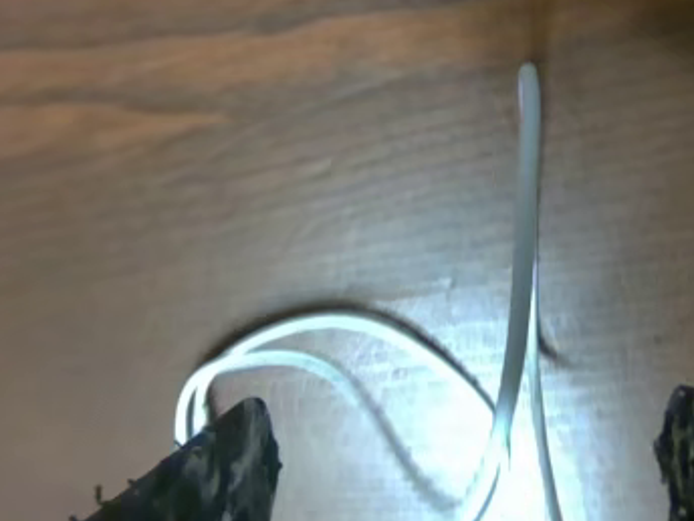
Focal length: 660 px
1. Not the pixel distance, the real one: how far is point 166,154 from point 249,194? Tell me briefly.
Taking depth into account, point 166,154 and point 249,194 are 3 centimeters apart.
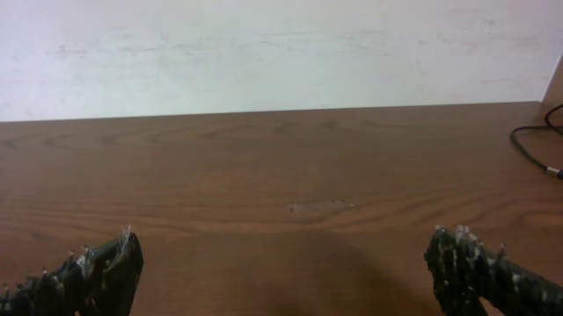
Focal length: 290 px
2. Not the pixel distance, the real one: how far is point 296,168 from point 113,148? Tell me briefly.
Taking depth into account, point 296,168 and point 113,148 are 33 centimeters apart.
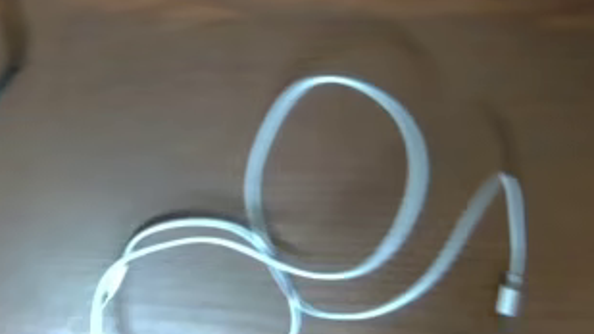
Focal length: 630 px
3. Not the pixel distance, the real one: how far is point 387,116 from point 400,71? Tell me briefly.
Taking depth into account, point 387,116 and point 400,71 are 2 centimeters apart.
